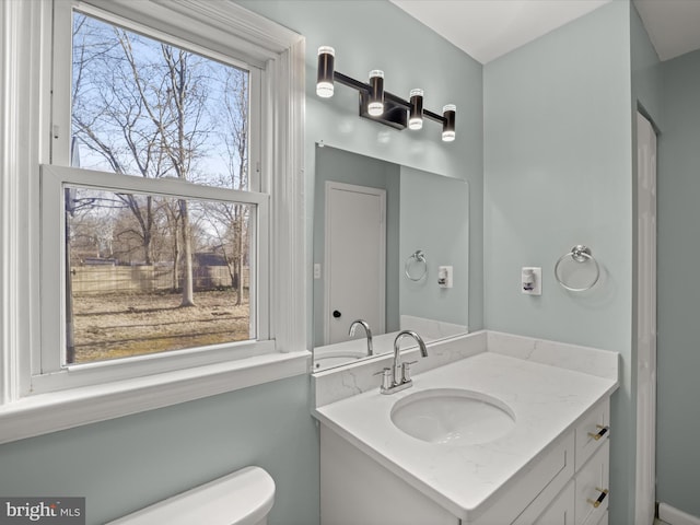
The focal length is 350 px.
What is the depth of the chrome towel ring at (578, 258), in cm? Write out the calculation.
Endpoints: (577, 244), (577, 292)
Physical size: about 22.0 cm
Apparent size = 292 - 244 = 48 px
Distance = focal length * physical size / apparent size = 350 * 22.0 / 48 = 160.4 cm
